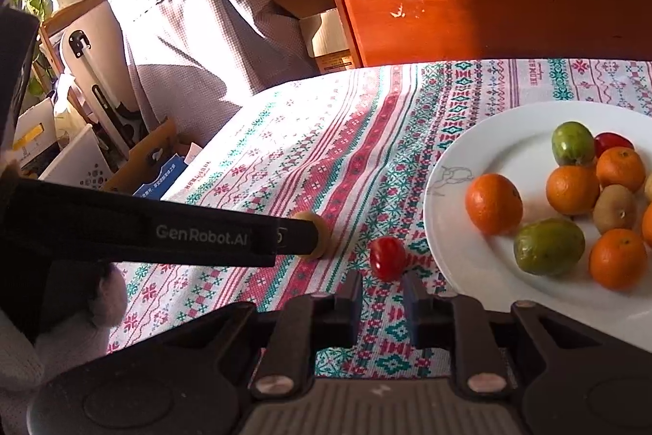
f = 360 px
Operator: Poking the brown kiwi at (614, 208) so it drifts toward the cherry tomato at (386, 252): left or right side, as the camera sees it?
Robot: Right.
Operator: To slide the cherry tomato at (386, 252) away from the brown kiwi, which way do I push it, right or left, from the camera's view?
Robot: Left.
